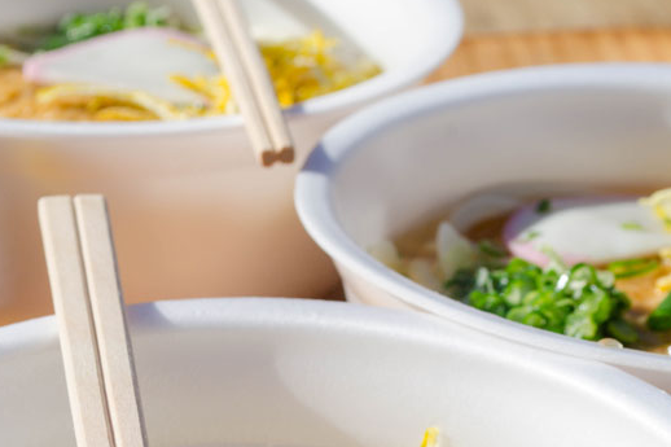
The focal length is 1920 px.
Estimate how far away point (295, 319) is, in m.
0.485
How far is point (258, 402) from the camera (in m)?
0.496
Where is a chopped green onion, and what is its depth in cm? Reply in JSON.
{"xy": [543, 294], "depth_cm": 56.8}
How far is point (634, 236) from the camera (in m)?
0.629
